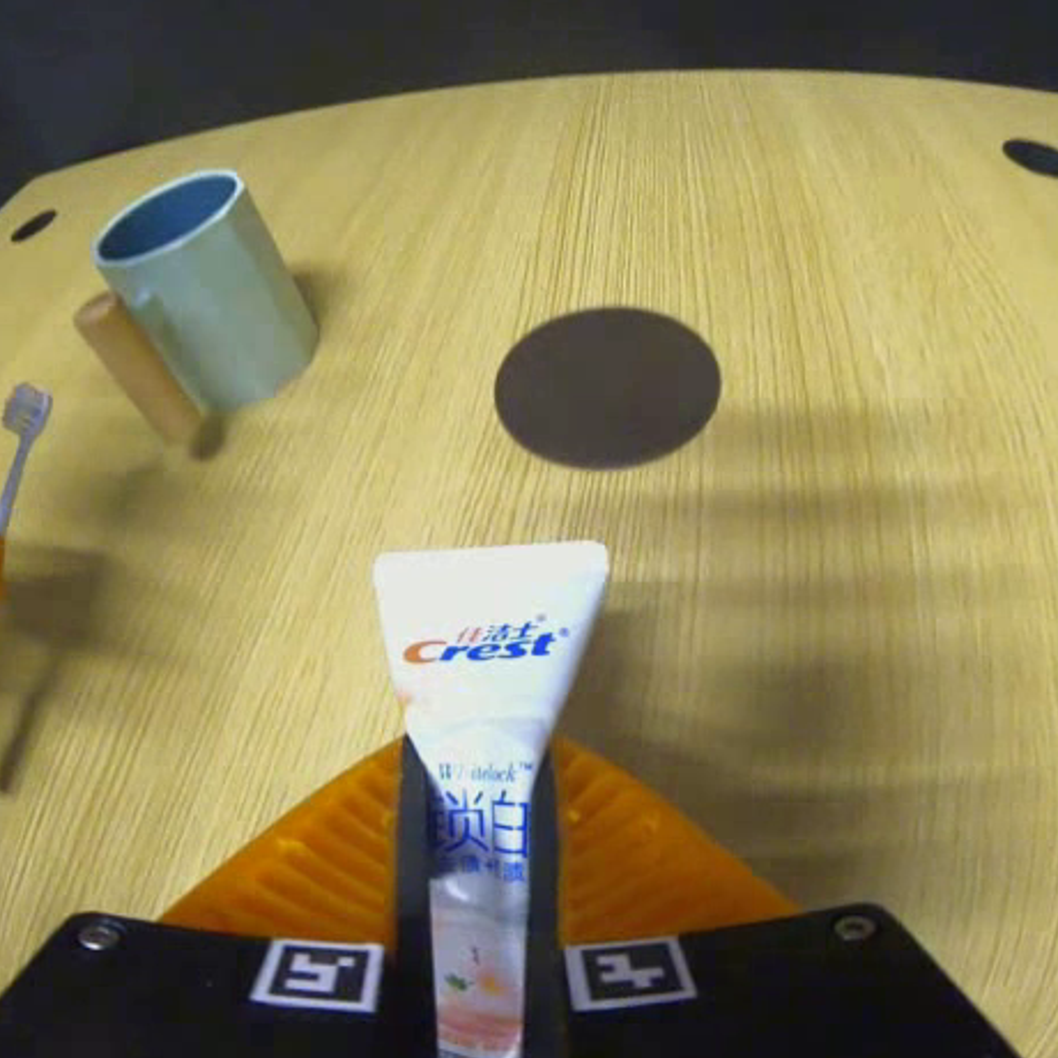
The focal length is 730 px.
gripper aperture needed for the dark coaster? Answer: About 10.1 centimetres.
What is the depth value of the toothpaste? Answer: About 13.2 centimetres.
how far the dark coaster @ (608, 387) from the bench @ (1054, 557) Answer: About 20.9 centimetres.
